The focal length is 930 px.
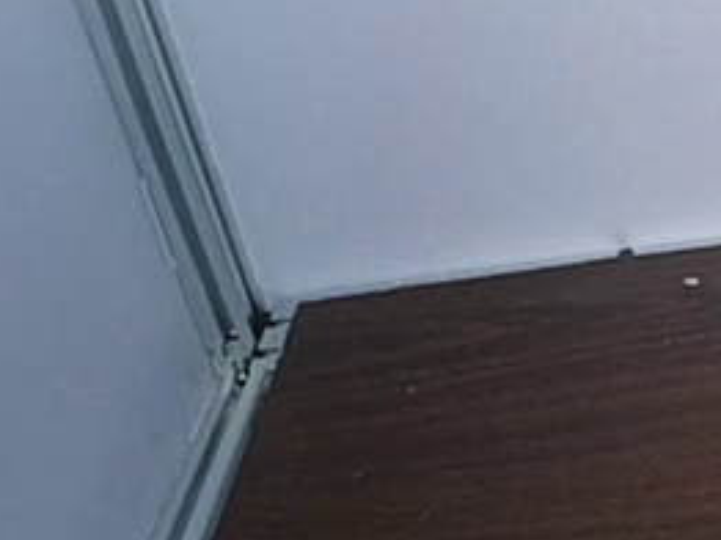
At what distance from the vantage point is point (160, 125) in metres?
0.476

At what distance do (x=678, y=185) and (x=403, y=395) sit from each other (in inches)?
7.60

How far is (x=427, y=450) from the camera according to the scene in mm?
365

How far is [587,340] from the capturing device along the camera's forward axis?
405 millimetres

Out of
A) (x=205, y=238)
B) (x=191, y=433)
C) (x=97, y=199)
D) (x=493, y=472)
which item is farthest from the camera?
(x=205, y=238)

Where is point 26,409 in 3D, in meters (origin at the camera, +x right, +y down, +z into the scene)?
(-0.130, 0.052, 0.339)

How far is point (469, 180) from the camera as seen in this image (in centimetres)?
49.1

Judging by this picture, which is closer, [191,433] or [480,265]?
[191,433]

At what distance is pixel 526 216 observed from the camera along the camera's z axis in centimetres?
49.4

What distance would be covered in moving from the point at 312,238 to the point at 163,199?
0.285ft

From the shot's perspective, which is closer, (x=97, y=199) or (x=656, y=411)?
(x=656, y=411)

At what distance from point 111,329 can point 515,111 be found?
0.229 meters

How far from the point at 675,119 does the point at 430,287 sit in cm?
15.6

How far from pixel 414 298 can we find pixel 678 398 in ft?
0.540

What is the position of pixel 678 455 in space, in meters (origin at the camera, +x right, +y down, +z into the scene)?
(0.117, 0.067, 0.323)

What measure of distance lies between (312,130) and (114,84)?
0.353 ft

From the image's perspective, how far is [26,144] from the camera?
374mm

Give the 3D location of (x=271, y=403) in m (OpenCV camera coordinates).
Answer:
(-0.041, 0.062, 0.424)

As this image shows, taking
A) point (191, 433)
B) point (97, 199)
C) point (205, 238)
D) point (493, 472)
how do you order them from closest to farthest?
point (493, 472), point (97, 199), point (191, 433), point (205, 238)

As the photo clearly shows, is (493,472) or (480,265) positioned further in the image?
(480,265)

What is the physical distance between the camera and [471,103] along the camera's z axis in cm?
47.1

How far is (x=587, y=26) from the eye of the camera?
0.443m

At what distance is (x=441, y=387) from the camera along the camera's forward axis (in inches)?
15.80
